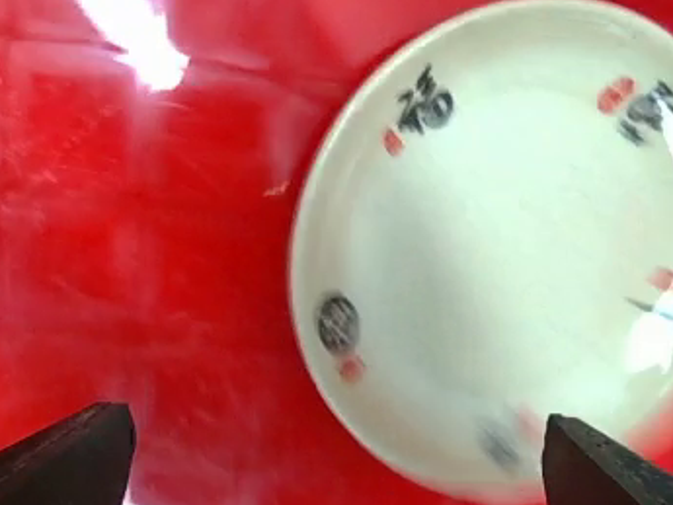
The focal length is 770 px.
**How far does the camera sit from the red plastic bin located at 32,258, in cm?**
Close to 22.7 cm.

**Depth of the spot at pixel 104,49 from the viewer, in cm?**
Close to 22.0 cm.

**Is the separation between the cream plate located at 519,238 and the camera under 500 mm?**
Yes

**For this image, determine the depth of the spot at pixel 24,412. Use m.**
That's 0.234 m.

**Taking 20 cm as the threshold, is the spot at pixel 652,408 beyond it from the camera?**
Yes

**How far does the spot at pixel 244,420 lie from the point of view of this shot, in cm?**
24.7 cm or so.

